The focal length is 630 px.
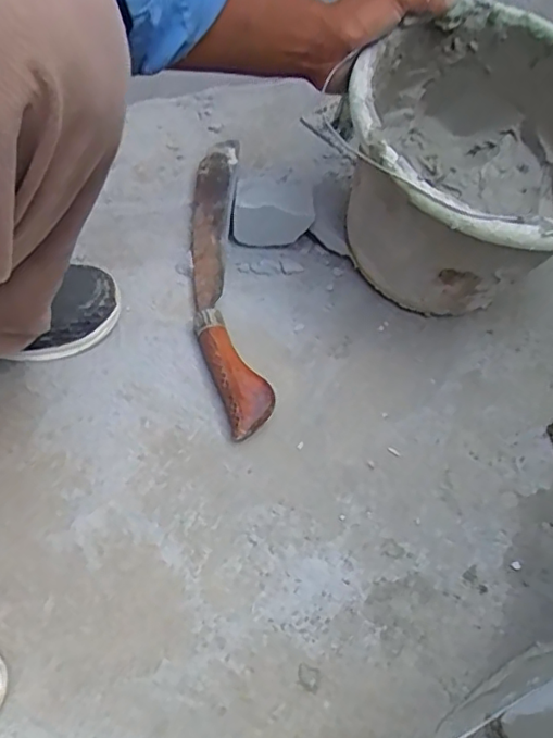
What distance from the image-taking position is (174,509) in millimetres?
560

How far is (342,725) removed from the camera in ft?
1.545

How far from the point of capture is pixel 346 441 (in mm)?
609

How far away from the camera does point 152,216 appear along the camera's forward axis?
746 millimetres

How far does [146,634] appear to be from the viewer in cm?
50.0

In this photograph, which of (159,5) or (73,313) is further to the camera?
(73,313)

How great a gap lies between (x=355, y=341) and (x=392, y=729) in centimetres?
37.3

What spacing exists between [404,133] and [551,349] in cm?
28.0

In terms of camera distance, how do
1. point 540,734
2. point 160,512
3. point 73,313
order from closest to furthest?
point 540,734 < point 160,512 < point 73,313

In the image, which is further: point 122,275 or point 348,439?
point 122,275

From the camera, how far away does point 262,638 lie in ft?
1.647

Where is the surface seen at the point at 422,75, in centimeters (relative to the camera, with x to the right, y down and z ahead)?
(14.5, -28.9, 65.7)

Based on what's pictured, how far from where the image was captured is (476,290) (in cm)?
63.3

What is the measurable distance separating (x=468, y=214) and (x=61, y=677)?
491mm

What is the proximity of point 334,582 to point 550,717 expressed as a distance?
7.66 inches

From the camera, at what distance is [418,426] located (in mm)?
623

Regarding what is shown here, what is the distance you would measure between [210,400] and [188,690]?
26.7 cm

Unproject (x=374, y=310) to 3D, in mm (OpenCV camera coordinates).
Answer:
(107, -63, 698)

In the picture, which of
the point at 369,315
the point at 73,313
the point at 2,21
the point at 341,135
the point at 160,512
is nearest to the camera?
the point at 2,21

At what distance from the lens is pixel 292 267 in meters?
0.719

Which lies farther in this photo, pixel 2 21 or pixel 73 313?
pixel 73 313

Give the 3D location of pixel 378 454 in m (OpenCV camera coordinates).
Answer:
(0.099, 0.084, 0.604)

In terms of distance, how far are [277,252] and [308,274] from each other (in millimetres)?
44
